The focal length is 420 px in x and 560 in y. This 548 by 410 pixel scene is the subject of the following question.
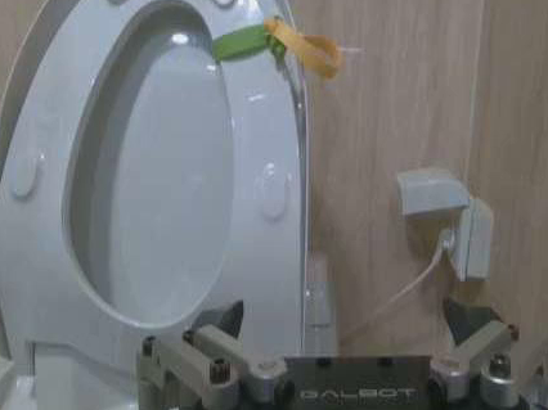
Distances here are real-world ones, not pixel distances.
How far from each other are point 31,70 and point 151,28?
0.481ft

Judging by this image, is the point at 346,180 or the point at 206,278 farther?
the point at 346,180

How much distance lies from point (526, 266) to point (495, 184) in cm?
14.6

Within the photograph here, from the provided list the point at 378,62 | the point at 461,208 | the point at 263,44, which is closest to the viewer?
the point at 263,44

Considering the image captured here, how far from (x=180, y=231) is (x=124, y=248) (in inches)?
2.99

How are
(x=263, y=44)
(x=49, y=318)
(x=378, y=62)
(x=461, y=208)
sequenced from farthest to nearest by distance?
(x=378, y=62), (x=461, y=208), (x=49, y=318), (x=263, y=44)

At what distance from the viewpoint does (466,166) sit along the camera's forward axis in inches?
30.65

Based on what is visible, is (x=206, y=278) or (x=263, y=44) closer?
(x=263, y=44)

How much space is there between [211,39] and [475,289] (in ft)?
1.78

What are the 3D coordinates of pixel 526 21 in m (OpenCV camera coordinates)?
(0.370, -0.203, 0.557)

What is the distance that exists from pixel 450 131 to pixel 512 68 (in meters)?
0.18

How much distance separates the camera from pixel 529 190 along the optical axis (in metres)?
0.53

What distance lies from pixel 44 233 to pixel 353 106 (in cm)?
53.2

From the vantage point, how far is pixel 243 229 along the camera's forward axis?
489mm

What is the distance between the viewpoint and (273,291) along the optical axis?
0.49m

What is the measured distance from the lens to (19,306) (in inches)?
21.96

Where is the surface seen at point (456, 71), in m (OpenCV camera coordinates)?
(0.351, -0.194, 0.756)

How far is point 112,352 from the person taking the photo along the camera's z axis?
1.801ft

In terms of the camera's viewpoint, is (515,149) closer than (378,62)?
Yes

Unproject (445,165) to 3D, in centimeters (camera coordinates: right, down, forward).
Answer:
(34.2, -6.0, 78.7)

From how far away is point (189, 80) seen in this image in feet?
1.87

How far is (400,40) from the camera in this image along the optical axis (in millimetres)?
765

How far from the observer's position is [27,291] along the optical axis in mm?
548
